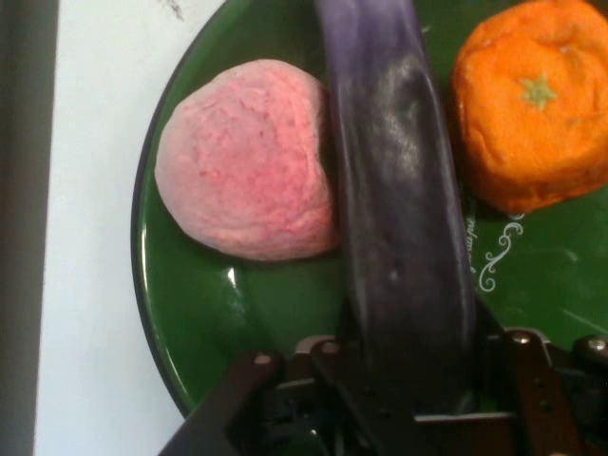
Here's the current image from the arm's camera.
From the pink ball seen at (249,162), how far is point (227,309) in centimeters? Roughly is fine. Digits only.
8
From the eggplant seen at (399,218), how far is point (39,206) in centimeters? Roughly is fine. Digits only.
19
From point (371,152), how far is point (439,130) in centimeters? Roughly is fine. Digits only.
2
